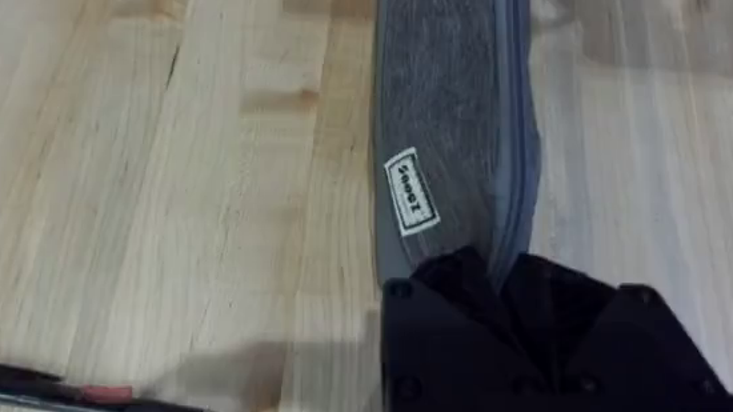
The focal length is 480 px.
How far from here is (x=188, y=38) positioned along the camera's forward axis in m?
0.31

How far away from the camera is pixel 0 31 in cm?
30.7

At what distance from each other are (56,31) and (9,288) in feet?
0.53

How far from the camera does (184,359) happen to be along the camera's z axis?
23.9 centimetres

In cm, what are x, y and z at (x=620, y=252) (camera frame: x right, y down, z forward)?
(13.9, 2.6, 26.3)

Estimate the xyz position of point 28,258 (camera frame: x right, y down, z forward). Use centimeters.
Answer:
(-17.7, 2.7, 25.6)

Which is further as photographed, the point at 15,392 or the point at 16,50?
the point at 16,50

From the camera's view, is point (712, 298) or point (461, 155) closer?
point (461, 155)

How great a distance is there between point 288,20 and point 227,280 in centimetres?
17.0

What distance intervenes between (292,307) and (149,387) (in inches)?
3.04

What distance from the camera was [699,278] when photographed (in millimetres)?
259

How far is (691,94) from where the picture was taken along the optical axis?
11.85 inches

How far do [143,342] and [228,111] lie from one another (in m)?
0.14

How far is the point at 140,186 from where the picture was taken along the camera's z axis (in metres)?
0.27

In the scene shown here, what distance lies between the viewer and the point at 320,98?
29.4 centimetres

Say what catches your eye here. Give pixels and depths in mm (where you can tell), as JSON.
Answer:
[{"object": "bag", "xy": [451, 138]}, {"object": "pen", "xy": [84, 399], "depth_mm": 226}]

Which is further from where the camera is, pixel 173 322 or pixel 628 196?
pixel 628 196

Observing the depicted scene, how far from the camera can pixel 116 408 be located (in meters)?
0.22
